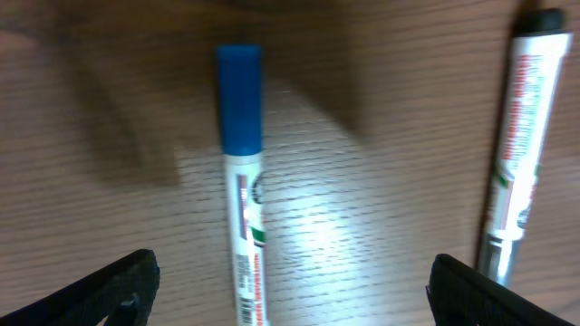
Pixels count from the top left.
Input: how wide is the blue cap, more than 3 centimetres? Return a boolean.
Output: False
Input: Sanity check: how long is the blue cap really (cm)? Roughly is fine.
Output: 4 centimetres
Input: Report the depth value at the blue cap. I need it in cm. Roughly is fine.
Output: 10 centimetres
